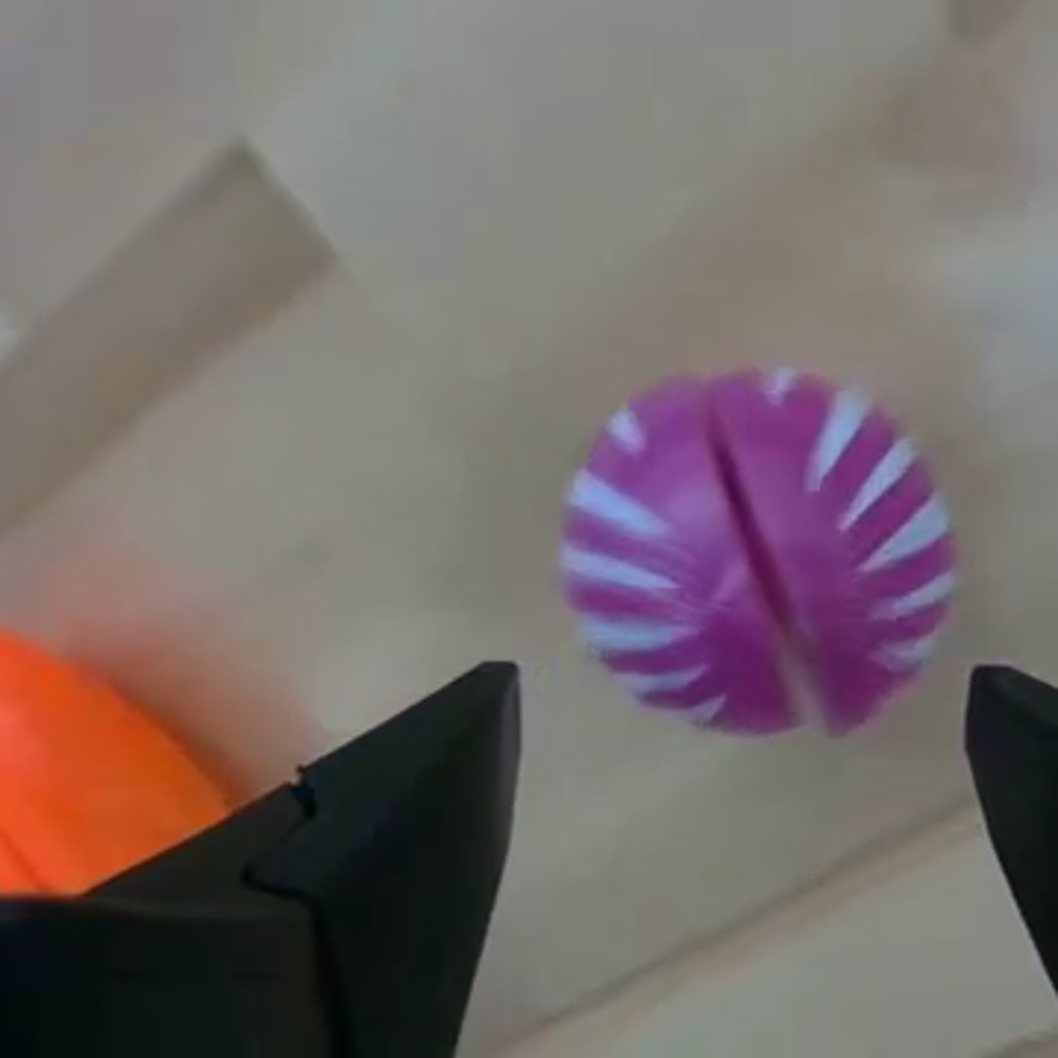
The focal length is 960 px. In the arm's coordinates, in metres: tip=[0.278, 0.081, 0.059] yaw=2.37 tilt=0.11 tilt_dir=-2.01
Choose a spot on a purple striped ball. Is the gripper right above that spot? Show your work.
Purple striped ball: at (753, 530)
Where the gripper would land: (740, 631)
Error right in the picture ≈ 0.002 m
Error up in the picture ≈ 0.014 m
Picture right, in the arm's axes = (cos(yaw), sin(yaw)) = (cos(2.37), sin(2.37)) = (-0.717, 0.697)
Picture up, in the arm's axes = (-sin(yaw), cos(yaw)) = (-0.697, -0.717)
Move = error right * picture right + error up * picture up = 0.002 * (-0.717, 0.697) + 0.014 * (-0.697, -0.717) = (-0.011, -0.009) m
Goal = tip + move = (0.278, 0.081) + (-0.011, -0.009) = (0.267, 0.072) m
Length of the move = sqrt((-0.011)^2 + (-0.009)^2) = 0.014 m
Lined up (within 0.02 m)? 0.014 < 0.02, so yes
